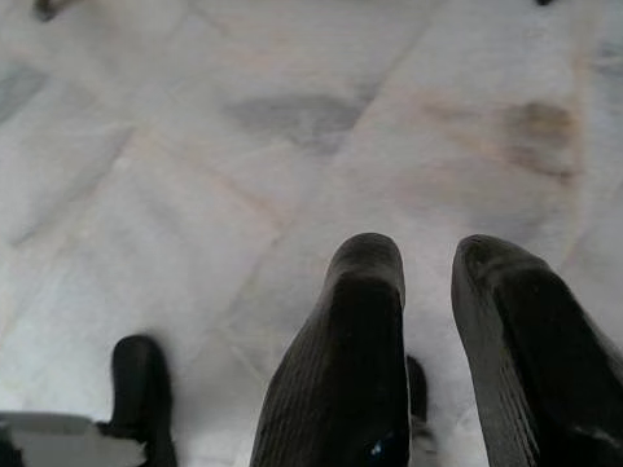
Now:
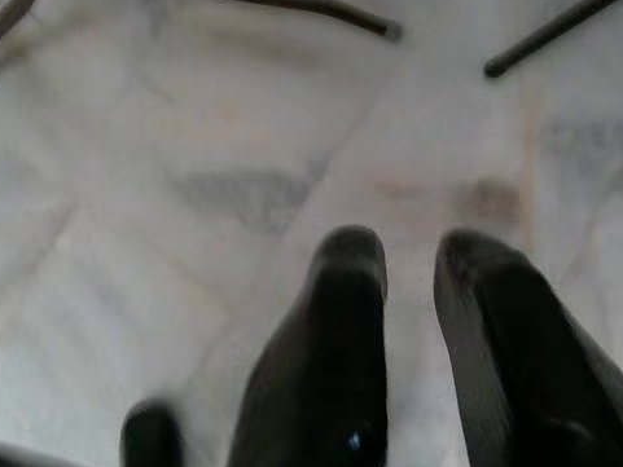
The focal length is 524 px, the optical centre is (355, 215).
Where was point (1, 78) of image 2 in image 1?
[67, 13]
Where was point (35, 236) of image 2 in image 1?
[94, 158]
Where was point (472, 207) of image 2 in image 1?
[521, 129]
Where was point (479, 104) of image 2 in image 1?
[529, 30]
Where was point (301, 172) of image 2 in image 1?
[351, 97]
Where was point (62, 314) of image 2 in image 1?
[119, 231]
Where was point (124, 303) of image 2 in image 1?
[179, 220]
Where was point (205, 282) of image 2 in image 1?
[257, 200]
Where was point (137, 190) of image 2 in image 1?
[193, 114]
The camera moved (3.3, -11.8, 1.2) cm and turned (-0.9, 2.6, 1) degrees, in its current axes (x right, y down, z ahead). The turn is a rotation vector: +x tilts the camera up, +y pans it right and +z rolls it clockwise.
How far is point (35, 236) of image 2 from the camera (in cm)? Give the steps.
In image 1: (94, 158)
Lens distortion: small
Without the rotation = (94, 158) rotated by (0.9, -2.6, -1) degrees = (62, 153)
Parallax in y = 153 - 236 = -83 px
Pixels from centre = 153 - 215 = -62 px
Depth = (focal length × move down - pixels from centre × move ahead) / parallax = (524 × (-11.8) - (-62) × 1.2) / (-83) = (-6183.2 - (-74.4)) / (-83) = -6108.8 / (-83) = 73.6 cm
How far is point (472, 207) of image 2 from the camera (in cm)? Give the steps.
In image 1: (521, 129)
Lens distortion: small
Without the rotation = (521, 129) rotated by (0.9, -2.6, -1) degrees = (494, 119)
Parallax in y = 119 - 207 = -88 px
Pixels from centre = 119 - 215 = -96 px
Depth = (focal length × move down - pixels from centre × move ahead) / parallax = (524 × (-11.8) - (-96) × 1.2) / (-88) = (-6183.2 - (-115.2)) / (-88) = -6068 / (-88) = 69.0 cm
